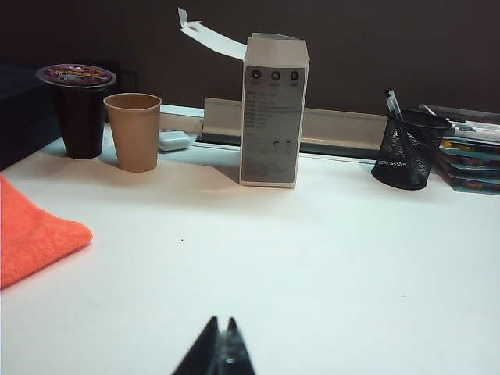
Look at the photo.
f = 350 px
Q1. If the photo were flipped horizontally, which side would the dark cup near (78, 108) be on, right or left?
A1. right

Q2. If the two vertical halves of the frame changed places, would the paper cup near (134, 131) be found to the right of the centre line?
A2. yes

